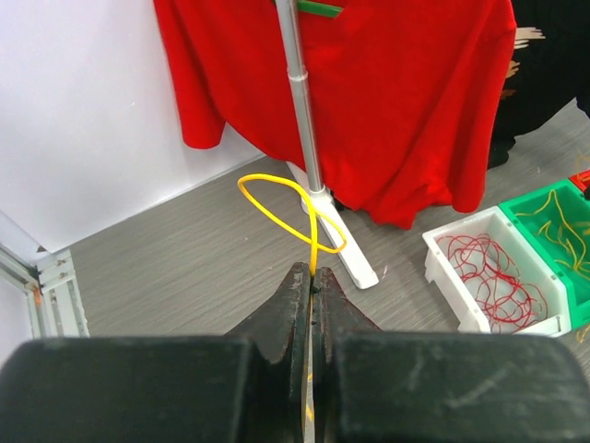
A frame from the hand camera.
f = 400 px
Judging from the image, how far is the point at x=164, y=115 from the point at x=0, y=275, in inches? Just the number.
14.4
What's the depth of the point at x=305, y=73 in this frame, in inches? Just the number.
18.9
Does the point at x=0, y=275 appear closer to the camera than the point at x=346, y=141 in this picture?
no
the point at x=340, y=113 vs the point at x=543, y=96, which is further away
point at x=543, y=96
